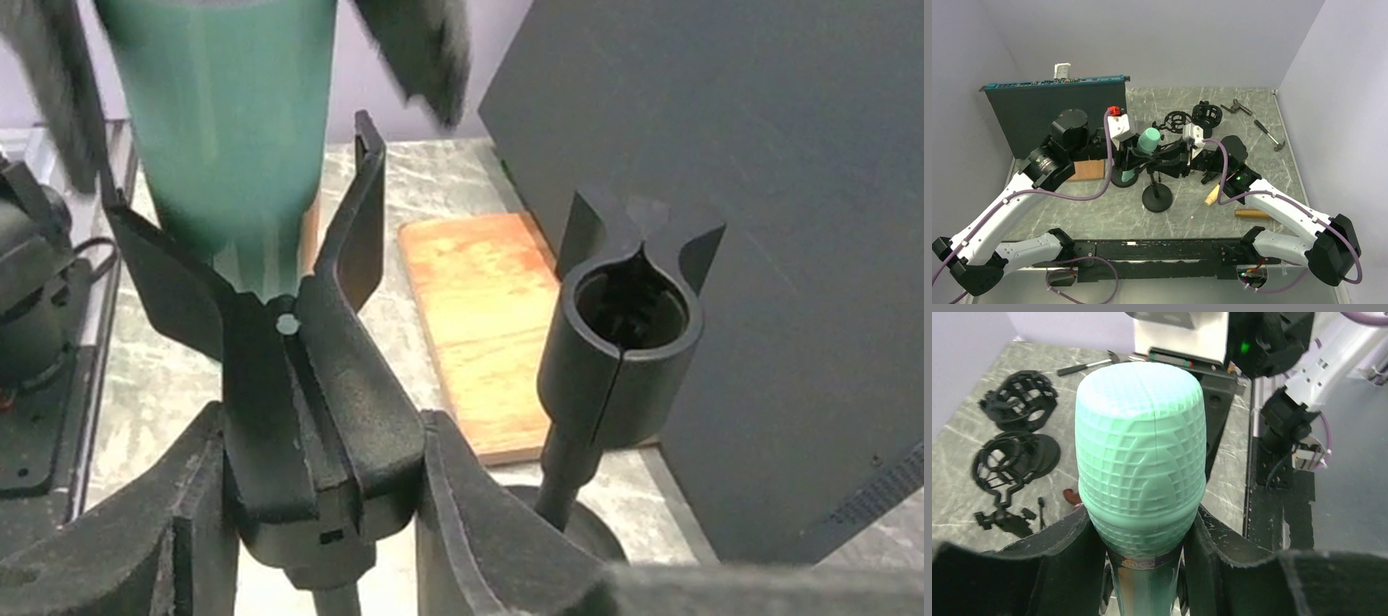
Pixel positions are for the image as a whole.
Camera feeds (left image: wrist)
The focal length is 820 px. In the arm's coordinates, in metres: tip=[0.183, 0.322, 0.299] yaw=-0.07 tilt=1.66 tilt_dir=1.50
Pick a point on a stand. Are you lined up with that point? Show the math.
Stand: at (296, 386)
Spot straight below the gripper: (335, 427)
Gap right in the image ≈ -0.007 m
Gap up in the image ≈ -0.004 m
Image right, in the arm's axes = (cos(yaw), sin(yaw)) = (cos(-0.07), sin(-0.07)) = (0.998, -0.070)
Image up, in the arm's axes = (-sin(yaw), cos(yaw)) = (0.070, 0.998)
Move = gap right × image right + gap up × image up = -0.007 × (0.998, -0.070) + (-0.004) × (0.070, 0.998) = (-0.007, -0.004) m
New position = tip + move = (0.183, 0.322) + (-0.007, -0.004) = (0.176, 0.318) m
Length of the move = √((-0.007)² + (-0.004)²) = 0.008 m
Lined up (within 0.02 m)? 0.008 < 0.02, so yes
